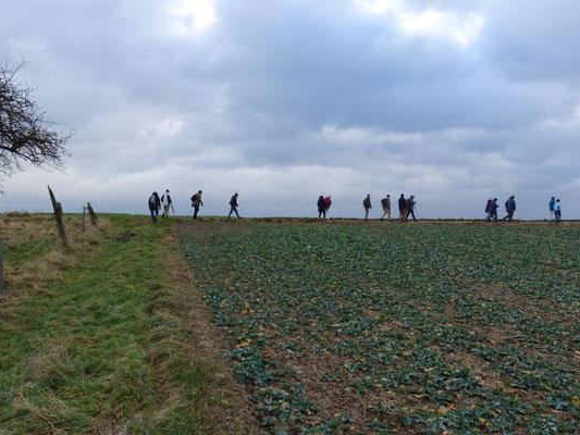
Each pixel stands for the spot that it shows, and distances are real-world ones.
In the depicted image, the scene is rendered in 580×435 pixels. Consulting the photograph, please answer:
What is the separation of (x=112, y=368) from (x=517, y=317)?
11.9m

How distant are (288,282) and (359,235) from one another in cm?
1301

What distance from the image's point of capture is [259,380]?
7277 millimetres

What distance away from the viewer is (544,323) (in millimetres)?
11954

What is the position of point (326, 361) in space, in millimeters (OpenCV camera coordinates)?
(838, 3283, 8669)

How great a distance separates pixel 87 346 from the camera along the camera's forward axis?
29.0ft

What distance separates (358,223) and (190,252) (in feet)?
67.0

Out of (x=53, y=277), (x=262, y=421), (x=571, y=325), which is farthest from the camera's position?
(x=53, y=277)

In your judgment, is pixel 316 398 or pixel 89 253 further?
pixel 89 253

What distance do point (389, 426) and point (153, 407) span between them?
388 centimetres

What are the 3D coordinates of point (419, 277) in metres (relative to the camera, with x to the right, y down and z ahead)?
(5.71, 2.67, 16.95)

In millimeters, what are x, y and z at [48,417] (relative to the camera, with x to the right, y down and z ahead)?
(-3825, 3164, 5901)

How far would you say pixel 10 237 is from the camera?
856 inches

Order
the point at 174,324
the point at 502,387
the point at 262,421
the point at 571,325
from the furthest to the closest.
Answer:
the point at 571,325 → the point at 174,324 → the point at 502,387 → the point at 262,421

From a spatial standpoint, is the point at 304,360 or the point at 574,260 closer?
the point at 304,360

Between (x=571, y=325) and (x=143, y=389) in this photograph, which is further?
(x=571, y=325)

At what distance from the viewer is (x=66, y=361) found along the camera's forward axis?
7740 millimetres

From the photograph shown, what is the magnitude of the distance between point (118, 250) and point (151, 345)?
1390cm

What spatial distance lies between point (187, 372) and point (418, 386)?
4588 millimetres

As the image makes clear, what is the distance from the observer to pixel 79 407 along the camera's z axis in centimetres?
628

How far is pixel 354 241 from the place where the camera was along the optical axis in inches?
976

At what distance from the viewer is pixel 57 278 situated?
47.8 feet

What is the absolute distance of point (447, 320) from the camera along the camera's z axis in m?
12.0
